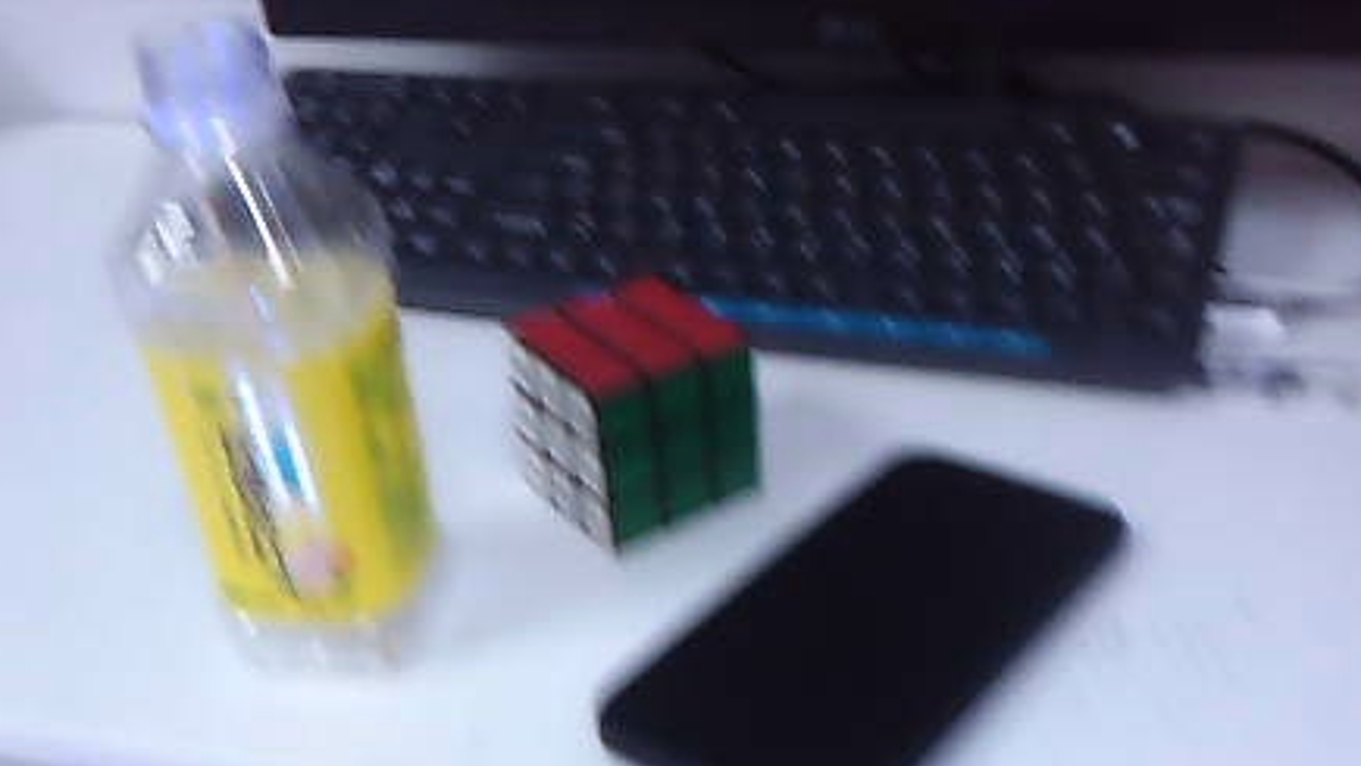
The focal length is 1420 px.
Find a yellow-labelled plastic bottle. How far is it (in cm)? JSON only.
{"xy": [258, 257], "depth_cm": 33.4}
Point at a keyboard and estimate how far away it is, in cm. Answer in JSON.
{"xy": [1009, 236], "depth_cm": 53.1}
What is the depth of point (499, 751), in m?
0.375
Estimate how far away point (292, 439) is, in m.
0.354
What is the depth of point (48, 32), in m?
0.804
